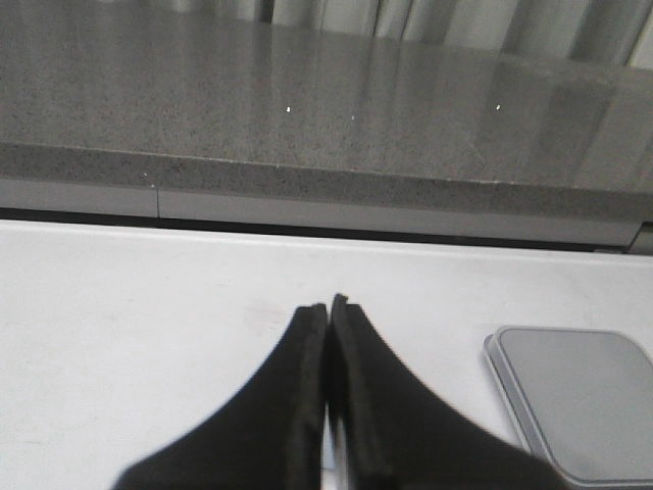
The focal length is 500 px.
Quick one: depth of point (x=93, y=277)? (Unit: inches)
19.4in
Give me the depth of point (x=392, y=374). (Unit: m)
0.086m
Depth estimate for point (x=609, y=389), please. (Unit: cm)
40.6cm
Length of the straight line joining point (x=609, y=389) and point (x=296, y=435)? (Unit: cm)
42.3cm
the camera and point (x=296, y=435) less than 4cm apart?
nope
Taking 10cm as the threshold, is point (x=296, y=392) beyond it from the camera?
nope
